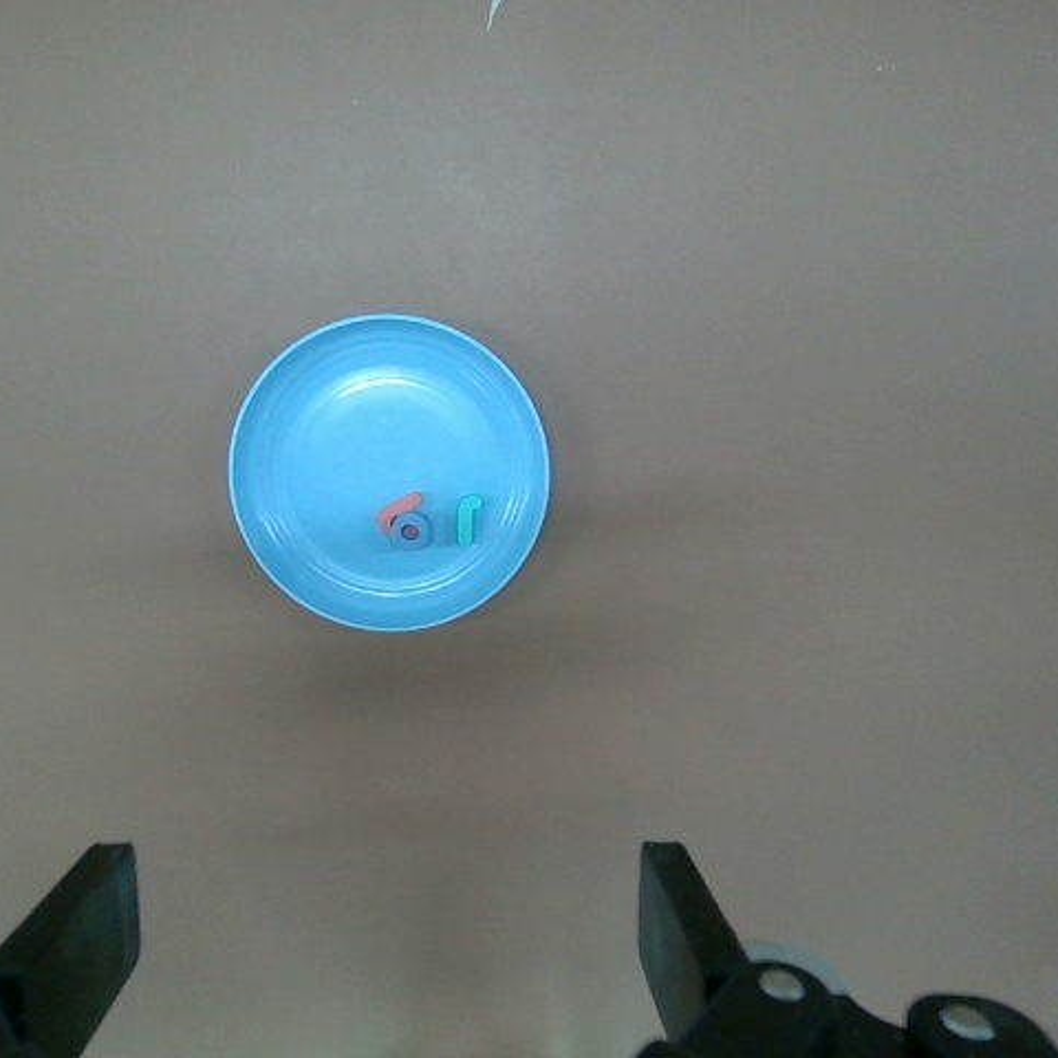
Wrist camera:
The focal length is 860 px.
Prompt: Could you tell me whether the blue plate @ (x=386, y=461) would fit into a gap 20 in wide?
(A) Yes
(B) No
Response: (A)

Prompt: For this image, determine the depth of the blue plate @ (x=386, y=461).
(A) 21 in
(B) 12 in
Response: (A)

